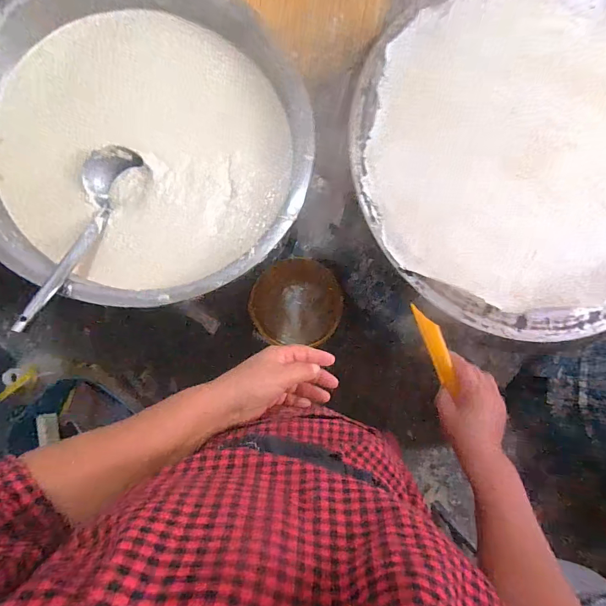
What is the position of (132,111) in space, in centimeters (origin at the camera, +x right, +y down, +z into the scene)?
(-28.1, -31.4, 68.3)

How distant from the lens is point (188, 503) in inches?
7.73

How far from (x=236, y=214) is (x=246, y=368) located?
1.258 ft

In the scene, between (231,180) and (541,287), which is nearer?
(541,287)

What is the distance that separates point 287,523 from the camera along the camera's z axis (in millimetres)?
192

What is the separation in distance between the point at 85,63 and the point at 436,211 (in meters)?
0.636

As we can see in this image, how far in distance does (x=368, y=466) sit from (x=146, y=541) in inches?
7.87

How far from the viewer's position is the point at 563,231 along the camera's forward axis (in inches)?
23.12

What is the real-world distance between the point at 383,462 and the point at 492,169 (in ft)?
1.757

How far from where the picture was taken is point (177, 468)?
9.60 inches

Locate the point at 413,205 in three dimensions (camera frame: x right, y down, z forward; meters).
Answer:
(0.184, -0.156, 0.601)

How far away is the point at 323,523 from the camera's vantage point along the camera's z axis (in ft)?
0.653

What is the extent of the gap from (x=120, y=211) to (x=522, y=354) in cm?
114.0

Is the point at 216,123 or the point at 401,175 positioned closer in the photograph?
the point at 401,175

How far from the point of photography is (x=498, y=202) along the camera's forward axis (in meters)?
0.599

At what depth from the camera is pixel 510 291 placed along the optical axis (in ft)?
1.858

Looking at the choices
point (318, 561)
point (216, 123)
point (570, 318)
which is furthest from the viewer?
point (216, 123)

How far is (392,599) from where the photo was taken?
0.457 feet

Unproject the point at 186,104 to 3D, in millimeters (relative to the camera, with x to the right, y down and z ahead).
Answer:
(-193, -332, 689)

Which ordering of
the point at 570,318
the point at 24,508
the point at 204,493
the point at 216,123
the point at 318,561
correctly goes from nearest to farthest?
the point at 318,561 → the point at 204,493 → the point at 24,508 → the point at 570,318 → the point at 216,123

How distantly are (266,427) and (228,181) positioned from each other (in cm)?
47.5

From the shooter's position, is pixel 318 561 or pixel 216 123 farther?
pixel 216 123

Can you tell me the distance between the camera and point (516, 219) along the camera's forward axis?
1.933ft
